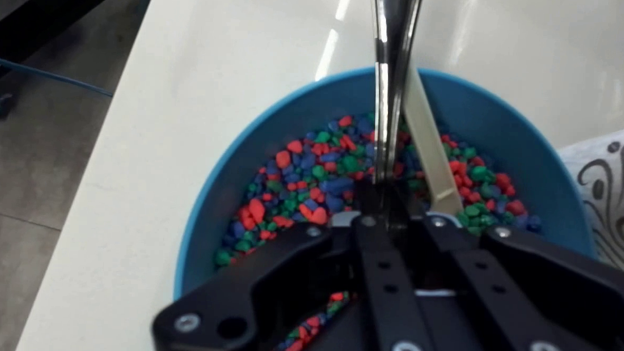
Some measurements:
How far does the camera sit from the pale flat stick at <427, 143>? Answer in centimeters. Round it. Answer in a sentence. The distance between the lens and the pale flat stick at <427, 143> is 16 centimeters.
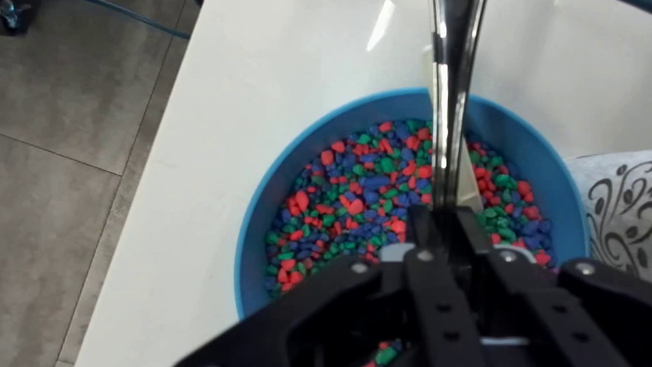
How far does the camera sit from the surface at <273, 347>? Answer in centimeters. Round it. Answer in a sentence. The distance between the lens and the surface at <273, 347> is 9 centimeters.
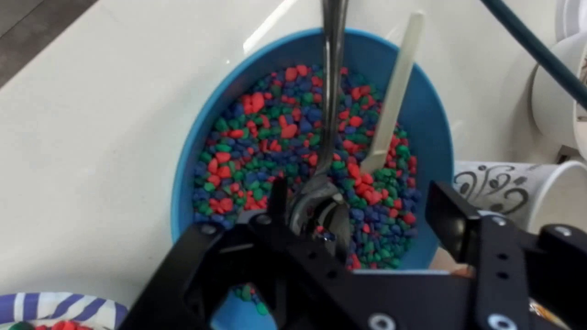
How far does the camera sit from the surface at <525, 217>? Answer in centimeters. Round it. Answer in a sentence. The distance between the lens and the surface at <525, 217> is 18 centimeters.
